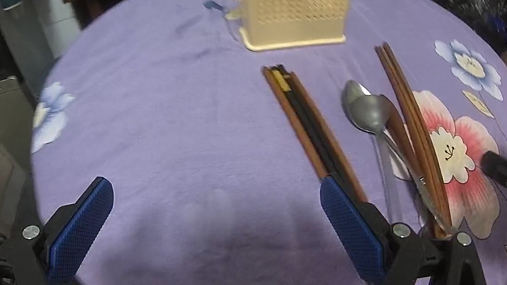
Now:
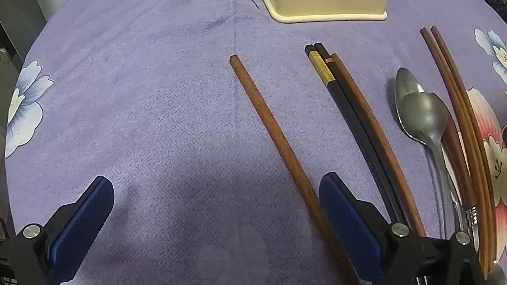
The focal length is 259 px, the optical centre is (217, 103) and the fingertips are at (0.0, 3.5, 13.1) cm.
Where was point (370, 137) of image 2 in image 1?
[317, 131]
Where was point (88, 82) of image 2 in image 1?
[103, 97]
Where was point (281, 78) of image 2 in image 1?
[250, 92]
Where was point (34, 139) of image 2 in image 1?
[59, 138]
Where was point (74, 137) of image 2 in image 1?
[92, 137]
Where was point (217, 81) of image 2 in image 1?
[202, 96]
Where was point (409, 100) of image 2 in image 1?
[357, 103]
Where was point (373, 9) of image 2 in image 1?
[331, 35]
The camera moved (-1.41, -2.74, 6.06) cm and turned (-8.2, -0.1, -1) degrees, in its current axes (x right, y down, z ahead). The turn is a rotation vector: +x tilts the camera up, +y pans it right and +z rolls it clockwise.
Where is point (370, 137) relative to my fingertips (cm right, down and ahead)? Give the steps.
Match in image 1: (317, 131)
Lens distortion: too large to triangulate
Estimated depth ≈ 14.0 cm
Right of the camera ≈ 9.5 cm
Down from the camera ≈ 2.1 cm
Offset = (right, down, depth) - fingertips = (9.5, 2.1, 14.0) - (0.0, 3.5, 13.1) = (9.5, -1.4, 0.9) cm
Is that point where the fingertips would close? no
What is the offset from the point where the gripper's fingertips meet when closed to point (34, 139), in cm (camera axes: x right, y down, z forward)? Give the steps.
Match in image 1: (59, 138)
Lens distortion: large, but it has little effect on this depth
With the camera's turn undone = (59, 138) rotated by (8.2, 0.1, 1) degrees = (61, 98)
Disparity in y = 98 - 139 = -41 px
Pixels from centre = 98 - 103 = -5 px
Depth = (focal length · move down - pixels from centre · move ahead) / disparity = (259 · (-2.74) - (-5) · 6.06) / (-41) = (-709.66 - (-30.3)) / (-41) = -679.36 / (-41) = 16.6 cm
Right of the camera ≈ -14.4 cm
Down from the camera ≈ 2.8 cm
Offset = (right, down, depth) - fingertips = (-14.4, 2.8, 16.6) - (0.0, 3.5, 13.1) = (-14.4, -0.7, 3.5) cm
Is that point where the fingertips would close? no
